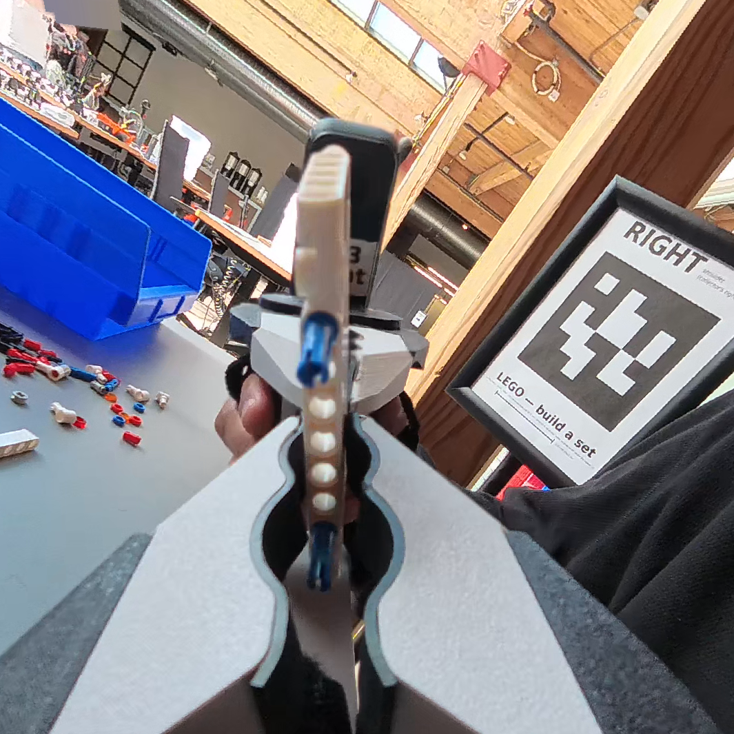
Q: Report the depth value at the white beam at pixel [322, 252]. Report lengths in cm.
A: About 9.6 cm
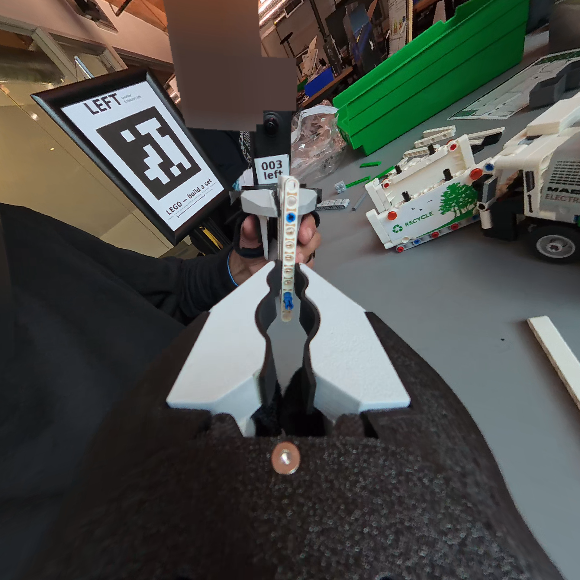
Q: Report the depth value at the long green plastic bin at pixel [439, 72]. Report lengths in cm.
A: About 40.1 cm
